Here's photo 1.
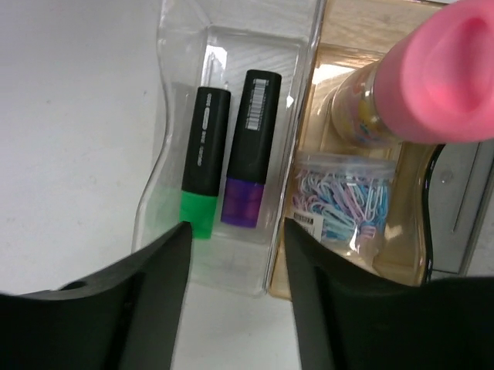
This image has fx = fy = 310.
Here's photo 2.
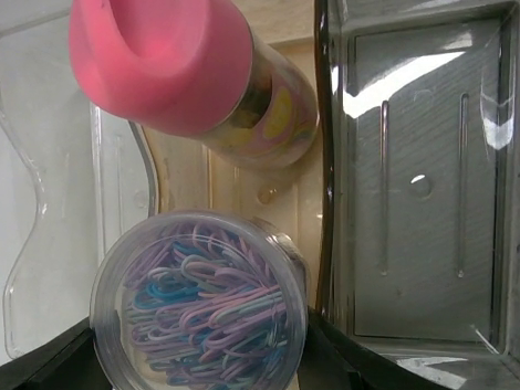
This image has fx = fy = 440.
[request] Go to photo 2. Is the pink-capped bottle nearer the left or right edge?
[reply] Left.
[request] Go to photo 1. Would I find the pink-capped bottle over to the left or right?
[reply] Right.
